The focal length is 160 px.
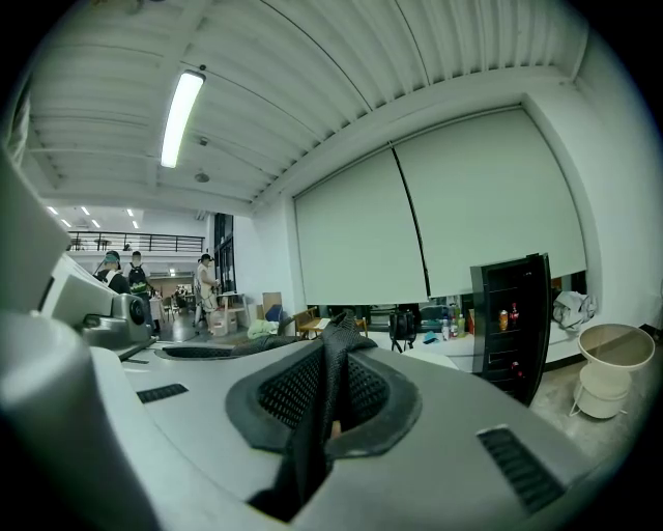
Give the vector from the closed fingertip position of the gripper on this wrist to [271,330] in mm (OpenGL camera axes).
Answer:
(-759, -875, -1854)

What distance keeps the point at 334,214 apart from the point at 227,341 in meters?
2.529

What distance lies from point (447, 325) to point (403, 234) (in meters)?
0.949

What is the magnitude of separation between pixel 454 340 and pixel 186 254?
8216 millimetres

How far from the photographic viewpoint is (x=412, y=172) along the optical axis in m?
1.402

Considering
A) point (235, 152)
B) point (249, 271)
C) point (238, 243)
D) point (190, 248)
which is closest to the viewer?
point (235, 152)

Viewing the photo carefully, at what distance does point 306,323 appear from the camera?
62.76 inches

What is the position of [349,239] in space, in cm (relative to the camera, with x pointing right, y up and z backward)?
(25.4, 27.5, -187.7)

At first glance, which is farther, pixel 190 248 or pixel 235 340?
pixel 190 248

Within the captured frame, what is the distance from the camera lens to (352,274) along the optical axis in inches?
72.75

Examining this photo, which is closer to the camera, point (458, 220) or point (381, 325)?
point (458, 220)

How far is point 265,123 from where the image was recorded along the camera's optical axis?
52.74 inches

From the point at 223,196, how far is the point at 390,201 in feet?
9.384

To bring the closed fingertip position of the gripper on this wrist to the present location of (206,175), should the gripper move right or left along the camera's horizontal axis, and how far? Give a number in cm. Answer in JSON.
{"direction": "left", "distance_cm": 144.0}

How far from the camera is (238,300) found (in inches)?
108.38

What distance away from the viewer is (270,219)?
2.581m

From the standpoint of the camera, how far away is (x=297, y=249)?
7.868ft

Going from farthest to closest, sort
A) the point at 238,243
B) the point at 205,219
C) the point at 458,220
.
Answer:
the point at 205,219 → the point at 238,243 → the point at 458,220

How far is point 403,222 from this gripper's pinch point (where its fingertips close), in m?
1.643

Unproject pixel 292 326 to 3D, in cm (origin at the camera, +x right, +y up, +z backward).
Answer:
(-52.1, -93.4, -215.2)

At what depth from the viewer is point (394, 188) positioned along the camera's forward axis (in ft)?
5.023

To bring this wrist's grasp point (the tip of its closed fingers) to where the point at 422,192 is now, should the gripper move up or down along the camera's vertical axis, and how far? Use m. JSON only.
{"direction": "up", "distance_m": 0.745}

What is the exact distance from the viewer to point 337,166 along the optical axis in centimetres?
192.0

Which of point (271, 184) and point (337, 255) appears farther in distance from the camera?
point (271, 184)

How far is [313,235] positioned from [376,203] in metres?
0.993

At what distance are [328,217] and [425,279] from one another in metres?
1.392

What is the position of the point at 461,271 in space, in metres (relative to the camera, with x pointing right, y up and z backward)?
(1.187, -0.085, -1.157)
